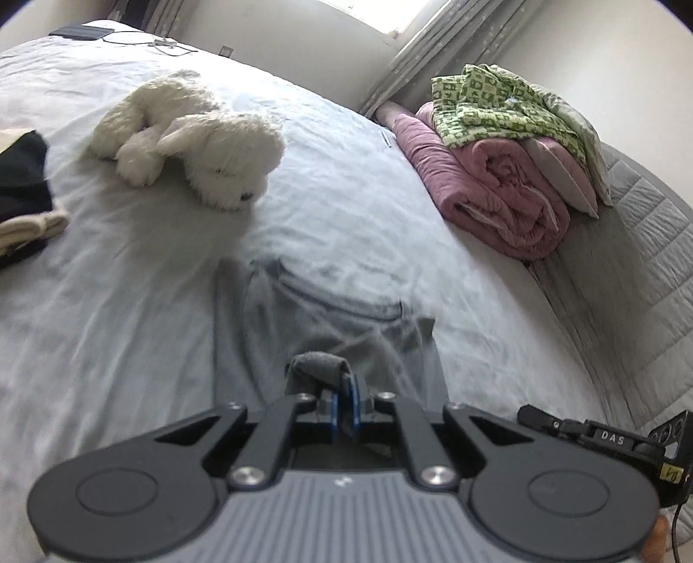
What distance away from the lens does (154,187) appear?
0.32 m

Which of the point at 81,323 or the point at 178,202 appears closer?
the point at 81,323

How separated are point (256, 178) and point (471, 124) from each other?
0.73 meters

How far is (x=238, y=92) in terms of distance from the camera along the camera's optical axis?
2.268 ft

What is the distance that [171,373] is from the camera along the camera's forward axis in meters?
0.22

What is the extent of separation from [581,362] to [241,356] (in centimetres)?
89.1

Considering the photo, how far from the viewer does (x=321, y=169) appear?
0.61 meters

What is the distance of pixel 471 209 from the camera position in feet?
2.71

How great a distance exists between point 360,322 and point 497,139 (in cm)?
73.7

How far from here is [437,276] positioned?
565 mm

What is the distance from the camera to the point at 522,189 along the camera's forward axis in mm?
812

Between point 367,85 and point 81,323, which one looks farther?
point 367,85

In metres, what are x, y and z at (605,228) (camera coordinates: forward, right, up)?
(0.822, 0.911, 0.267)

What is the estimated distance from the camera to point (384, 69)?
176.2 centimetres

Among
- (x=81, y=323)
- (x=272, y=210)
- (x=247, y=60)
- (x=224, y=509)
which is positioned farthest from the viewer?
(x=247, y=60)

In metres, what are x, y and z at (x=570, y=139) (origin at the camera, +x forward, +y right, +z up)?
(0.696, 0.682, 0.497)

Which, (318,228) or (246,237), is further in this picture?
(318,228)

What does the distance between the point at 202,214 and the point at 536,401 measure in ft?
1.99

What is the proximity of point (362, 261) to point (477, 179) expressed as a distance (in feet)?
1.89

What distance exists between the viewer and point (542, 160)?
0.73 metres

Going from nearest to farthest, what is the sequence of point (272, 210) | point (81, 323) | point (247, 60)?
point (81, 323) < point (272, 210) < point (247, 60)

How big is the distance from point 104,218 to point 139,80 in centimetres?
52.7

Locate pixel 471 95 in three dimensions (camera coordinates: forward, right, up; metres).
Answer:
(0.848, 0.428, 0.698)
